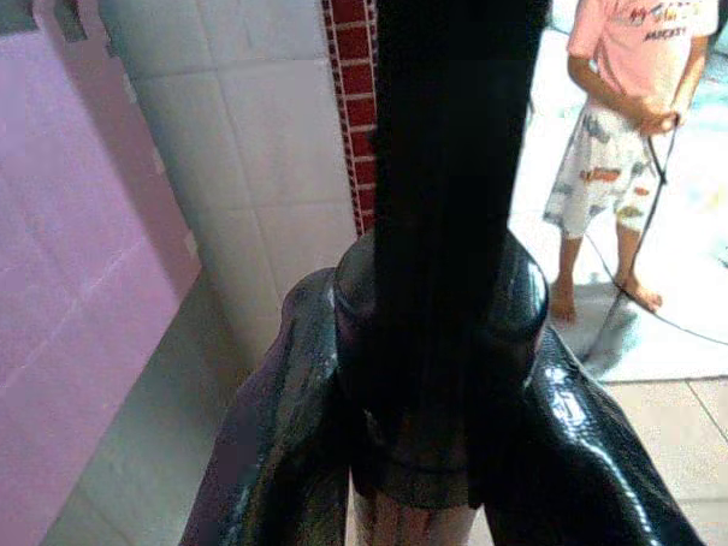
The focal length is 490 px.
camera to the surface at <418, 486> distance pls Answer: Approximately 7.0 cm.
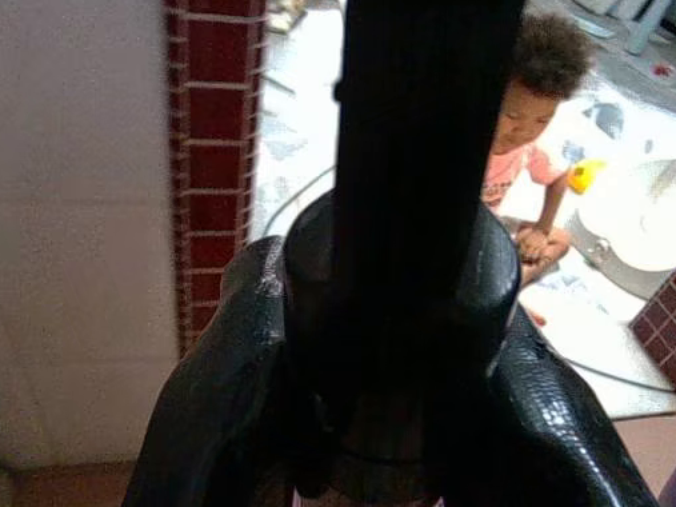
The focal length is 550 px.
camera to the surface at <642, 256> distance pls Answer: Approximately 122.9 cm.
